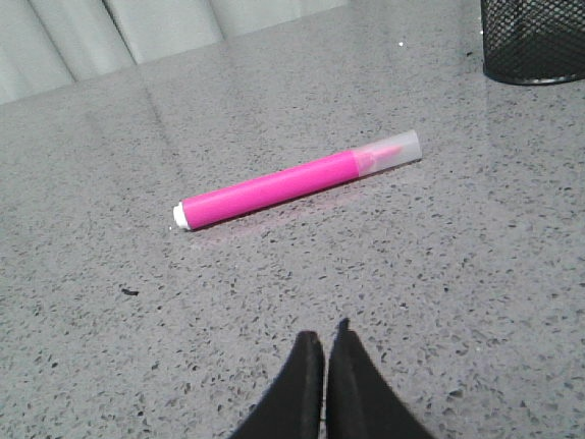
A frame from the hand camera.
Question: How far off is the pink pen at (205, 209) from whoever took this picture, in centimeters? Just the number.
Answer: 26

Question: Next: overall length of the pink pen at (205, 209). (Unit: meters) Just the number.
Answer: 0.13

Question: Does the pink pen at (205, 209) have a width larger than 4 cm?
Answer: no

